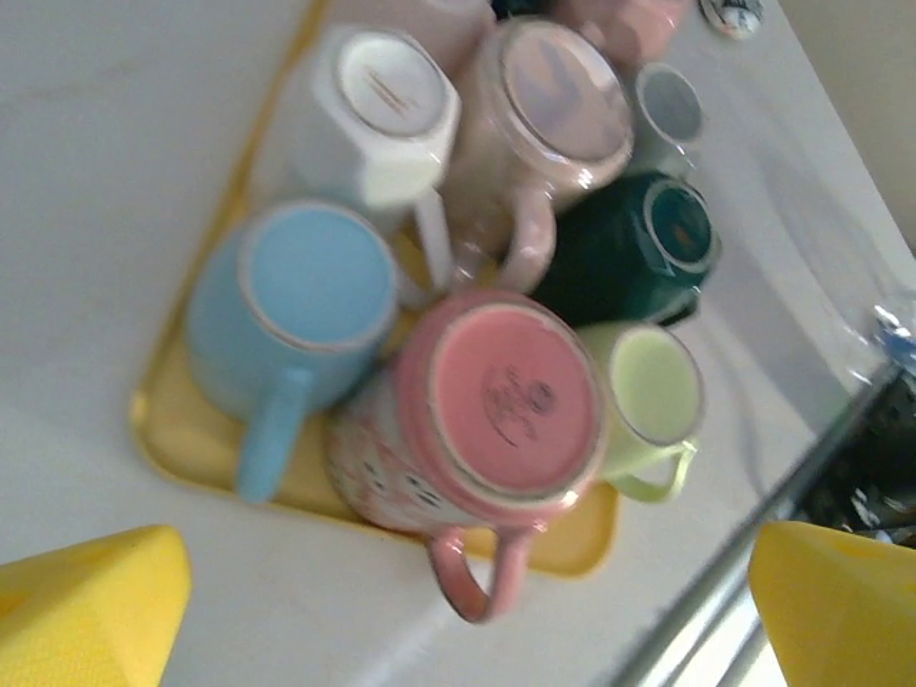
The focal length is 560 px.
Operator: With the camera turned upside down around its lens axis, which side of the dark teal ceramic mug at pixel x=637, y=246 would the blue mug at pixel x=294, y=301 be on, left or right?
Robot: right
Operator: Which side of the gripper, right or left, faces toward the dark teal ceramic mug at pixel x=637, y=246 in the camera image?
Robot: right
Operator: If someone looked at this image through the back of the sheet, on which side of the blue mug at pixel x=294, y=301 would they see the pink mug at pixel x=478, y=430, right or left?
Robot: left
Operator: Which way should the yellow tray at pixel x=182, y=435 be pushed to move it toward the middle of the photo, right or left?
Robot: right
